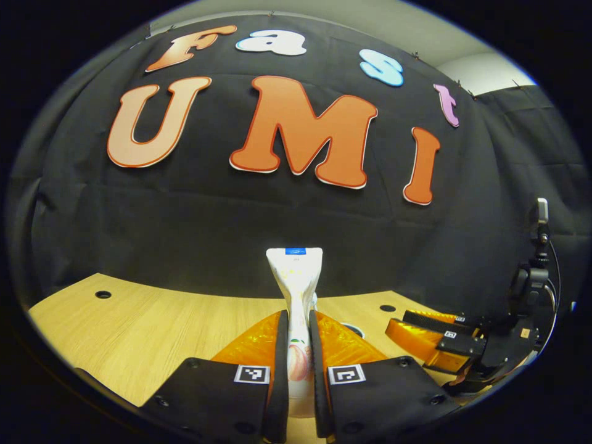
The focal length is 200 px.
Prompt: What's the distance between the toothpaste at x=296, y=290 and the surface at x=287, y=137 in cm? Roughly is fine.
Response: 44cm

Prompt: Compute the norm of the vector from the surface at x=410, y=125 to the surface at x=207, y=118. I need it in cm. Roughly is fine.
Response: 65cm

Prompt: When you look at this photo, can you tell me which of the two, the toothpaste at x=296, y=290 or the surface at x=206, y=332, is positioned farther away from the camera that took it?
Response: the surface at x=206, y=332

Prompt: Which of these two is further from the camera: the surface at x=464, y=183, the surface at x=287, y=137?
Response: the surface at x=464, y=183

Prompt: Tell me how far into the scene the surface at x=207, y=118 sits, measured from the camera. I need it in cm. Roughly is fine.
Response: 39cm

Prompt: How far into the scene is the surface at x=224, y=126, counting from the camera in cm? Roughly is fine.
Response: 40cm

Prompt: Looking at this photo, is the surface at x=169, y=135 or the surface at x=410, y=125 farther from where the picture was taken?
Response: the surface at x=410, y=125

